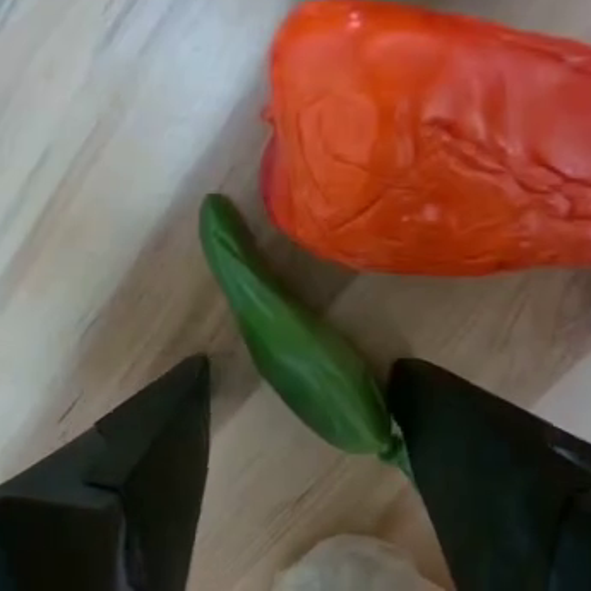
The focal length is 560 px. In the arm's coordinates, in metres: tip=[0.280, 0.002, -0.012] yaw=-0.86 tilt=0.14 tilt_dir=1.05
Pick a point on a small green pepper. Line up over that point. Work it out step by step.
Small green pepper: pixel (292, 345)
Going straight down, the gripper lands at: (306, 385)
Gap right in the image ≈ -0.003 m
Gap up in the image ≈ 0.012 m
Image right, in the arm's axes = (cos(yaw), sin(yaw)) = (cos(-0.86), sin(-0.86)) = (0.652, -0.758)
Image up, in the arm's axes = (-sin(yaw), cos(yaw)) = (0.758, 0.652)
Move = gap right × image right + gap up × image up = -0.003 × (0.652, -0.758) + 0.012 × (0.758, 0.652) = (0.007, 0.010) m
Goal = tip + move = (0.280, 0.002) + (0.007, 0.010) = (0.287, 0.012) m
Distance to move = √(0.007² + 0.010²) = 0.012 m
Lined up before the move (within 0.02 m)? 0.012 < 0.02, so yes
